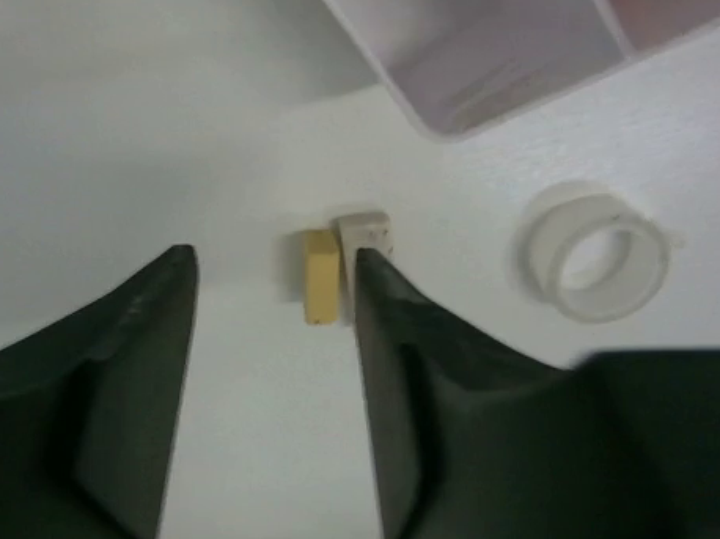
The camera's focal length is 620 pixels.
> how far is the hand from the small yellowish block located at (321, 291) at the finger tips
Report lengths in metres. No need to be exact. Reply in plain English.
The separation between the fingertips and the small yellowish block located at (321, 291) measures 0.10 metres.
